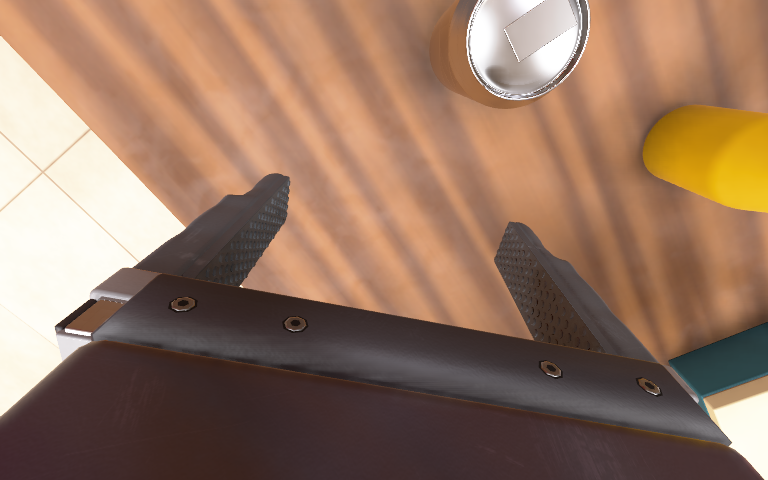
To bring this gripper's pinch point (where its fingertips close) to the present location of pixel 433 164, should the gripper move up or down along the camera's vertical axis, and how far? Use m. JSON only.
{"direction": "up", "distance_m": 0.049}

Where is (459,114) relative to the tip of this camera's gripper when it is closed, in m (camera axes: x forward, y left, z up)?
(0.079, -0.049, 0.082)

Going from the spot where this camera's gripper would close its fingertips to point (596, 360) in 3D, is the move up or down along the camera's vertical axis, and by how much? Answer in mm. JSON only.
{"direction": "down", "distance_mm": 36}

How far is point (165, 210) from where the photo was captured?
1.194 metres

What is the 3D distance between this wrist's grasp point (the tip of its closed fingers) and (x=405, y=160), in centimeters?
10.8

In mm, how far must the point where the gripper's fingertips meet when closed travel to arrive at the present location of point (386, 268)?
141

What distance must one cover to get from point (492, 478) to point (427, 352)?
0.078 ft

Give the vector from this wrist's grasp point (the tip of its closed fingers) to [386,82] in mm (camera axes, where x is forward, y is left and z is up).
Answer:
(71, 5, 101)

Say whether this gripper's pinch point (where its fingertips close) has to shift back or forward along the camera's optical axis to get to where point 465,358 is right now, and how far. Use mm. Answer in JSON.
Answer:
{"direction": "back", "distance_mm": 116}

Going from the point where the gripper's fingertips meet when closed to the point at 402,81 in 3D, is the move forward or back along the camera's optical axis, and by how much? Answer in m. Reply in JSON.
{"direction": "forward", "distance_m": 0.070}

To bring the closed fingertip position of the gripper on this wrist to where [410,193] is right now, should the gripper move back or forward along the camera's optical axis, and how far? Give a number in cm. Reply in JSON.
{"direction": "forward", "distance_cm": 10.6}

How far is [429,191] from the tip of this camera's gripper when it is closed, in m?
0.113

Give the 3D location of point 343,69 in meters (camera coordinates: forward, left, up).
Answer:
(0.253, 0.028, 0.119)

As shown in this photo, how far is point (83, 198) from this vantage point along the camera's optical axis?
3.881 feet

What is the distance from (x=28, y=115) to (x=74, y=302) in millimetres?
682

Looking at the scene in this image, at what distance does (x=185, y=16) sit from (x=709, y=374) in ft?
1.685

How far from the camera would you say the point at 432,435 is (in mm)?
52

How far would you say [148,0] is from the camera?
0.238 meters

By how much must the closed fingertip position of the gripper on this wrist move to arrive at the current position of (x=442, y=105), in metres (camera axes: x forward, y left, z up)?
(0.076, -0.036, 0.087)

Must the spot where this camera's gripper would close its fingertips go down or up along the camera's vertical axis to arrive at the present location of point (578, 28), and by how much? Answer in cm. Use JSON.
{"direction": "up", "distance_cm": 7.1}
